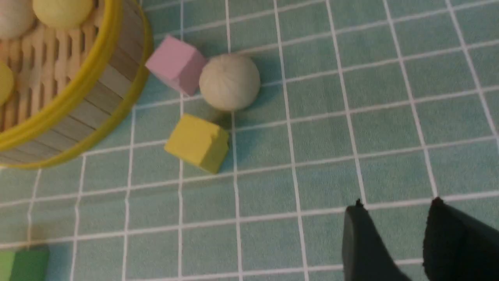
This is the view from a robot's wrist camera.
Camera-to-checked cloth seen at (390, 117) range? 27.7 centimetres
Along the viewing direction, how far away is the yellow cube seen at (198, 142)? 27.2 centimetres
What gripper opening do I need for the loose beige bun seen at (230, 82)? 5.1 centimetres
